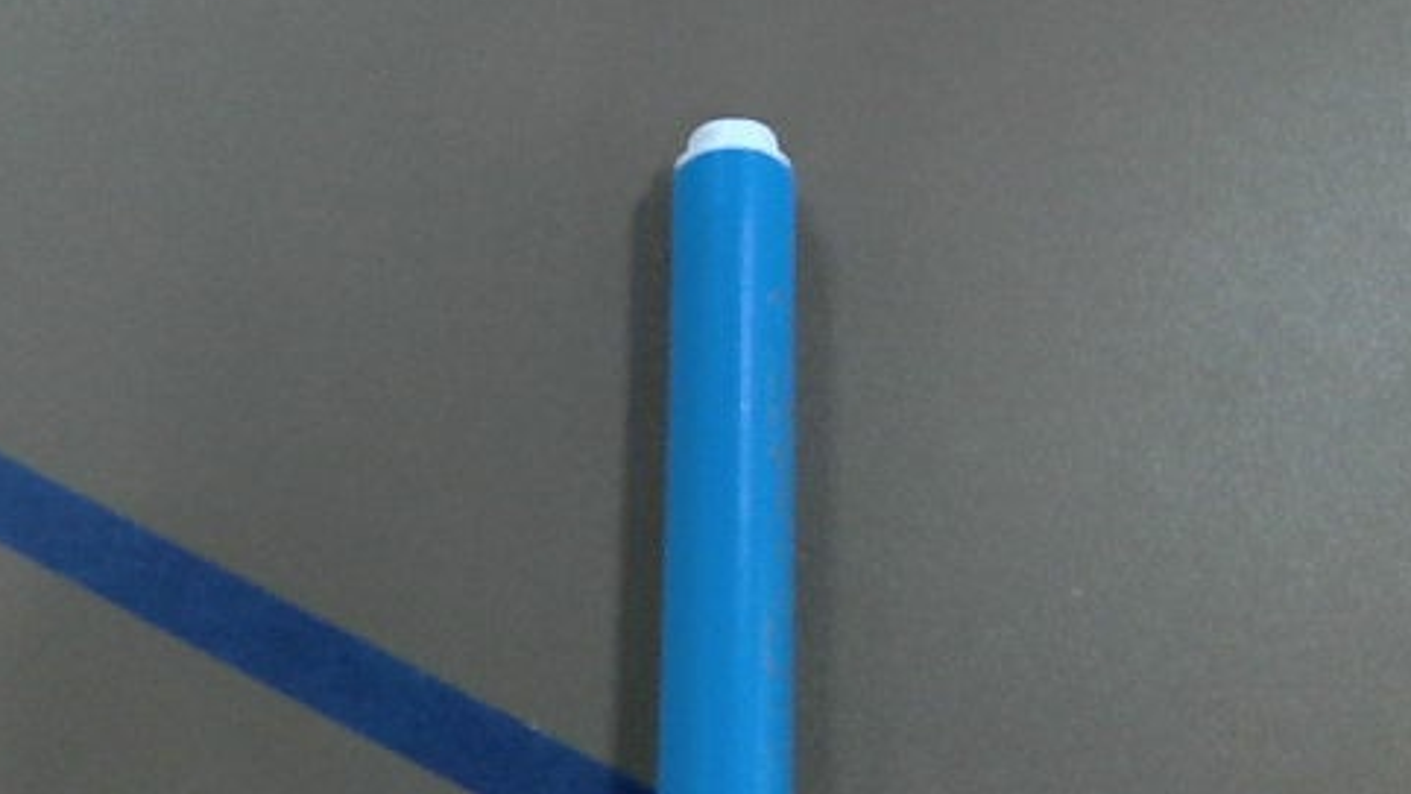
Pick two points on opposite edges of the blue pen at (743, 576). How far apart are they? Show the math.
True size ≈ 1.4 cm
Edge pixels: (665, 574), (791, 578)
Size in pixels = √((791 − 665)² + (578 − 574)²) = 126 px
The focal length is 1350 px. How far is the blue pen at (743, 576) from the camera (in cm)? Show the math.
Depth = focal length × true size ÷ size in pixels = 1350 × 1.4 ÷ 126 = 15.0 cm
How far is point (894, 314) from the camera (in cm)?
17.8
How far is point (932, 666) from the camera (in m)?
0.16
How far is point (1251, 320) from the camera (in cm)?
17.6
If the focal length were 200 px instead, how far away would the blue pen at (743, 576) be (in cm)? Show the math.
Depth = focal length × true size ÷ size in pixels = 200 × 1.4 ÷ 126 = 2.2 cm
